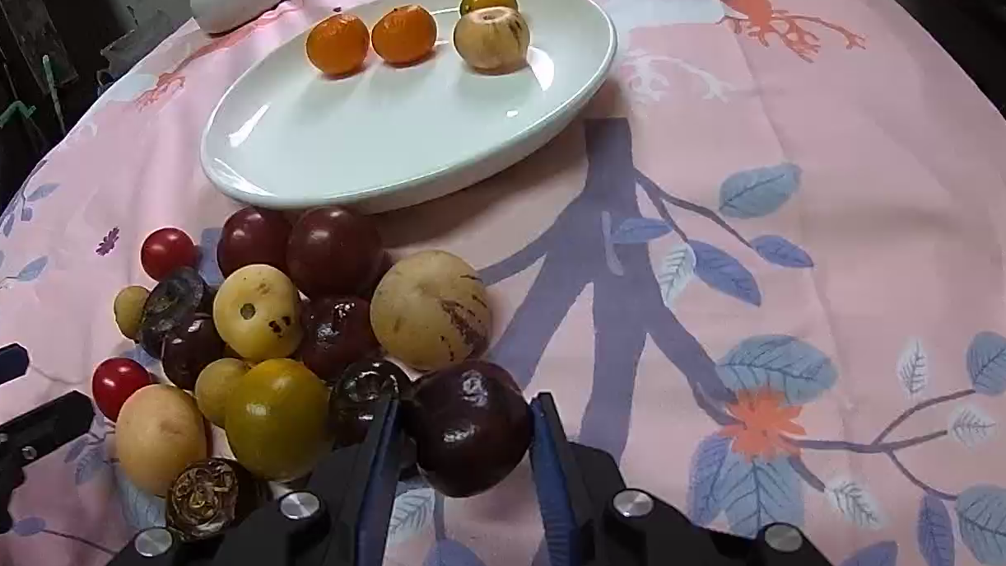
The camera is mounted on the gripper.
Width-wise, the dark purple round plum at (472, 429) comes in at 2.6 centimeters.
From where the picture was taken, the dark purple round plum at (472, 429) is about 10.5 centimeters away.
